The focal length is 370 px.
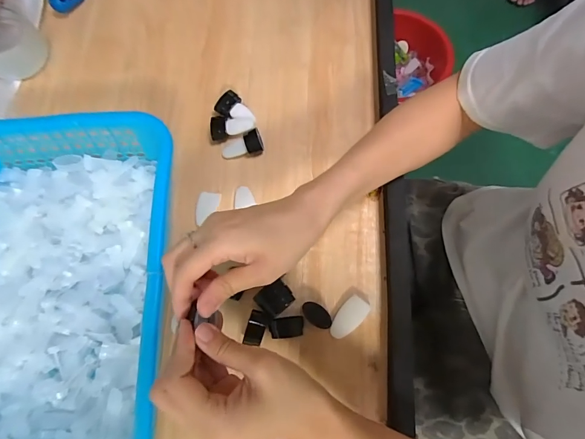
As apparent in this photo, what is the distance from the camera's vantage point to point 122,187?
0.410 meters

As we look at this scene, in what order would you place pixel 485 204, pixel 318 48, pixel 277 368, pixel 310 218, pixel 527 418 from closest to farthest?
pixel 277 368, pixel 310 218, pixel 527 418, pixel 485 204, pixel 318 48

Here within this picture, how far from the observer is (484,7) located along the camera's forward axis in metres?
1.354

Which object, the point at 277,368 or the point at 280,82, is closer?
the point at 277,368

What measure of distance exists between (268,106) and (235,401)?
34.4 cm

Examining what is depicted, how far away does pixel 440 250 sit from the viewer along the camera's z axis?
1.495ft

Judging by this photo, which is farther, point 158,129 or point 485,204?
point 485,204

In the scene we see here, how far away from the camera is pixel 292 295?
37.3 centimetres

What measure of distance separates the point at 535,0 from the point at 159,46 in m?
1.432

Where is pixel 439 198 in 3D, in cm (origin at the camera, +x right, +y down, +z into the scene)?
(20.4, -2.9, 50.0)

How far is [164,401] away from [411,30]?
103.6 cm

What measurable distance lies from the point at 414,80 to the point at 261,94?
63.7 centimetres

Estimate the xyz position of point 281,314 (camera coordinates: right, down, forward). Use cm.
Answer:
(-1.1, 9.6, 37.1)

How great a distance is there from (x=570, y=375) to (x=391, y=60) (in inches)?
15.81

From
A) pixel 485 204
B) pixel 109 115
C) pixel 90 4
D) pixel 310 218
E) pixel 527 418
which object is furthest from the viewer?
pixel 90 4

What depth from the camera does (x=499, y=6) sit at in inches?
52.62

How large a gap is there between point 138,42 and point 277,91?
20.8 centimetres

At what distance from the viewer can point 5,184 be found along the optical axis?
417 mm

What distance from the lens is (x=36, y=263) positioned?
0.403 metres

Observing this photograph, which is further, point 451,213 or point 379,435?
point 451,213

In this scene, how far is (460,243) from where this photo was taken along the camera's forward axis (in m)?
0.425

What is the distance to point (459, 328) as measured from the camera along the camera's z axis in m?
0.420

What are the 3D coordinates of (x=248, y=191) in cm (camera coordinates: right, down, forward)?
(-5.0, -3.2, 42.2)
